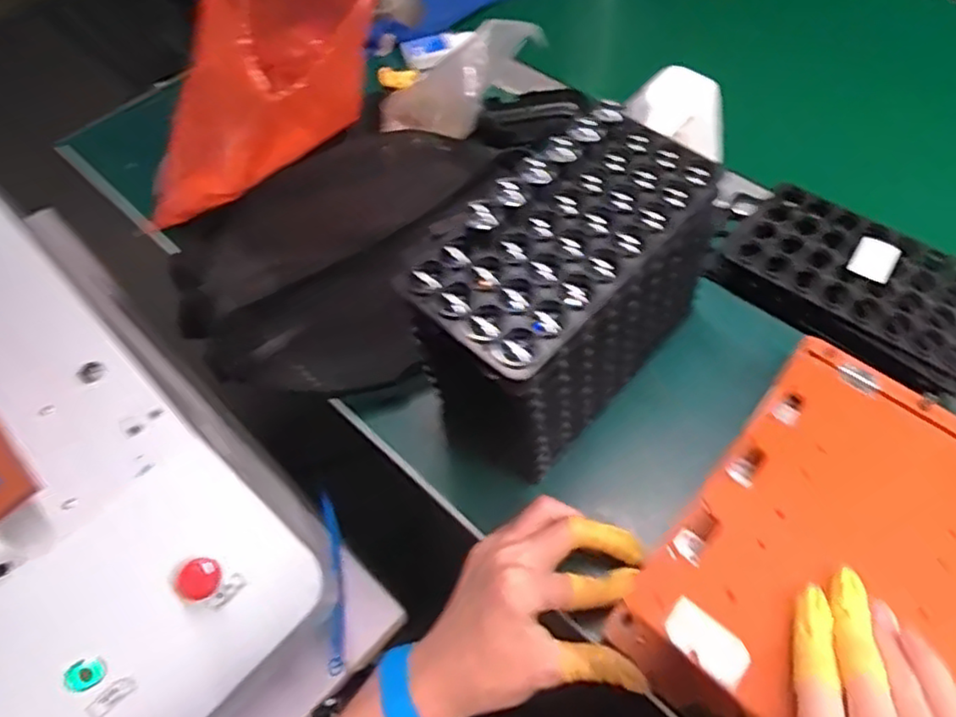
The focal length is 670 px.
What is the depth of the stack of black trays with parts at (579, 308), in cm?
45.5
